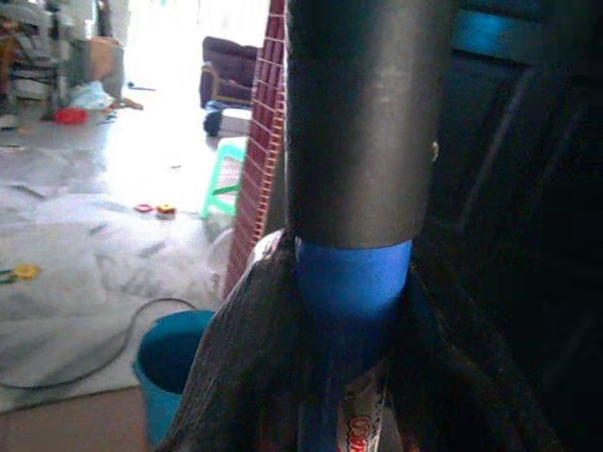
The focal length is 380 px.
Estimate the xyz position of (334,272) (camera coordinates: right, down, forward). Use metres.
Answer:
(0.005, 0.009, 0.063)

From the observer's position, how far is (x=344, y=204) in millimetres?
59

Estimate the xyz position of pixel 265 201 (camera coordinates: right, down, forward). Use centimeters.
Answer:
(-8.7, -4.2, 89.4)

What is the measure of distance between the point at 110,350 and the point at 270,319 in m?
1.138

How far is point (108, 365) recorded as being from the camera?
98.3 cm

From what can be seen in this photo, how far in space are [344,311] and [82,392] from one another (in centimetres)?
107.4

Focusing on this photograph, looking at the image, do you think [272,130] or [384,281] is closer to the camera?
[384,281]

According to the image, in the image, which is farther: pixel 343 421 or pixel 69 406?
pixel 69 406

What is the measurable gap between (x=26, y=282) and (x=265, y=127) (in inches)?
36.64

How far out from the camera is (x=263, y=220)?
0.906m

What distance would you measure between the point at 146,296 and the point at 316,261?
51.32 inches

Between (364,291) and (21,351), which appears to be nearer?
(364,291)

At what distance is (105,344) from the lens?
3.403 ft

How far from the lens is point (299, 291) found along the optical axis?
0.225 ft

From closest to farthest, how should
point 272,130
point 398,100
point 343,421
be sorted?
point 398,100 < point 343,421 < point 272,130

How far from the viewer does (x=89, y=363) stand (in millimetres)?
977

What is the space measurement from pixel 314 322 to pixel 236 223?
3.198ft

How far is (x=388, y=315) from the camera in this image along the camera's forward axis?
68 millimetres

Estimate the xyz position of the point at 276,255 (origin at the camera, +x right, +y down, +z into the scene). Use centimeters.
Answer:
(-0.5, 0.7, 7.1)

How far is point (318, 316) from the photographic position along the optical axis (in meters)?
0.068

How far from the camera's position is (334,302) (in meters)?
0.065

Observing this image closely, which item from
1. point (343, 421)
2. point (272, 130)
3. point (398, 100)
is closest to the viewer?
point (398, 100)
